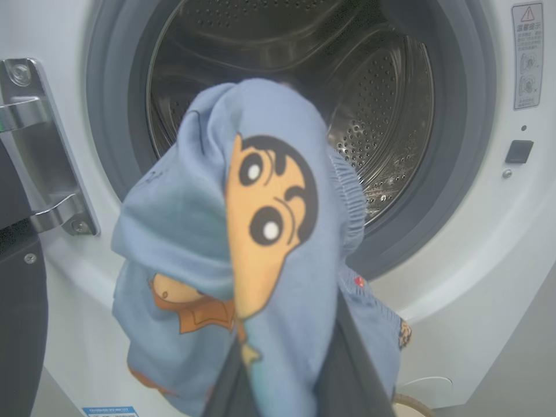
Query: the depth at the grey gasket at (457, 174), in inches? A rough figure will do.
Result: 10 inches
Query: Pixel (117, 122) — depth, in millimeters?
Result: 237 millimeters
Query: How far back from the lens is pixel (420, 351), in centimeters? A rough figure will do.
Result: 35 centimeters
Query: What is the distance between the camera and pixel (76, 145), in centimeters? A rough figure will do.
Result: 25 centimeters
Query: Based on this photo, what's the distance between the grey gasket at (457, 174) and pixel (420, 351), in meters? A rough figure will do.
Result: 0.24 meters
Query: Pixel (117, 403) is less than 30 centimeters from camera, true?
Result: No
